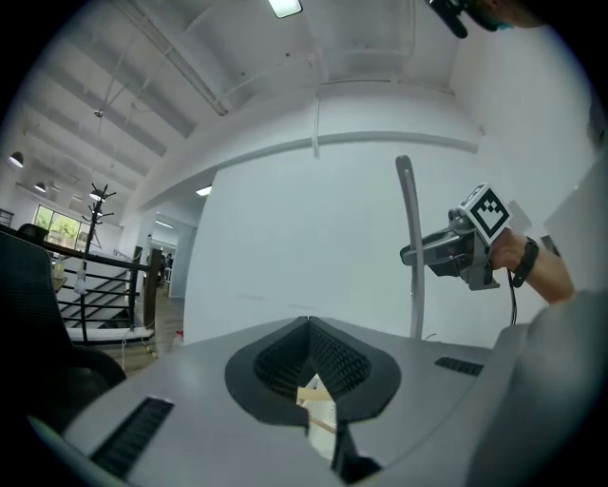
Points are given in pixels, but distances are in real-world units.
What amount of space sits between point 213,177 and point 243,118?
83.3 cm

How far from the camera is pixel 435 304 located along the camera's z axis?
527 mm

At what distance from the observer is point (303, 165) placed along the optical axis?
912 mm

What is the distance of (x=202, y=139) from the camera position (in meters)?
1.571

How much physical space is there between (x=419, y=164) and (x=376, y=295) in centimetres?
83.1

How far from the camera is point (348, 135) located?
0.826 m

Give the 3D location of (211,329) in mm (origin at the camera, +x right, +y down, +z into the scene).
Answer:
(-680, 602, 823)

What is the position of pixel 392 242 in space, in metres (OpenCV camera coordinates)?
(0.425, -0.013, 0.656)

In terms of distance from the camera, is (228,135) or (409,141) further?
(228,135)

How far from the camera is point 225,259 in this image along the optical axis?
0.914m

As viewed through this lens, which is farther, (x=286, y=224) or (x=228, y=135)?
(x=228, y=135)

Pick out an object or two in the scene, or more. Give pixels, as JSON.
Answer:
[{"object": "grey hanger", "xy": [415, 241]}]

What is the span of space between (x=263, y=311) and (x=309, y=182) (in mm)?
825

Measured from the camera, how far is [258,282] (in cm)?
80.2

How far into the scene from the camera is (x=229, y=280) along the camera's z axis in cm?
86.6

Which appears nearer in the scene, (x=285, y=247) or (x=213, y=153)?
(x=285, y=247)

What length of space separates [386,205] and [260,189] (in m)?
0.821

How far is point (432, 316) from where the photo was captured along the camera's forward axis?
0.519m
